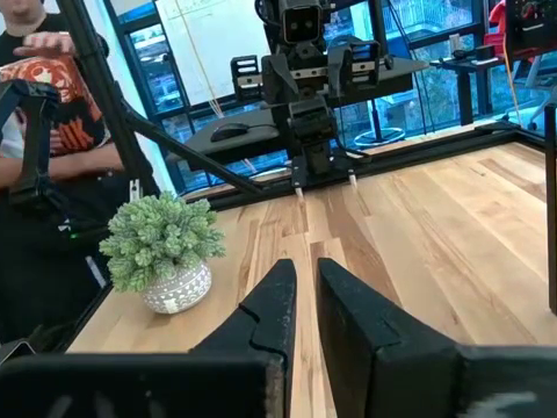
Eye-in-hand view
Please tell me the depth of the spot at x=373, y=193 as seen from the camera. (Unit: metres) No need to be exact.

about 0.67 m

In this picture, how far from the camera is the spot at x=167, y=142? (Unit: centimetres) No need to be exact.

about 75 cm

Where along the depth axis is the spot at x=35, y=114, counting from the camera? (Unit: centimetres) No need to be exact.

about 76 cm

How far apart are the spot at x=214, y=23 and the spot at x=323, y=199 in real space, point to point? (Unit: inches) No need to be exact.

about 113 in

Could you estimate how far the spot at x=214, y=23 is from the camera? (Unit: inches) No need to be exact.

about 121 in

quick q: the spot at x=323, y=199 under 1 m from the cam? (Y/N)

Y

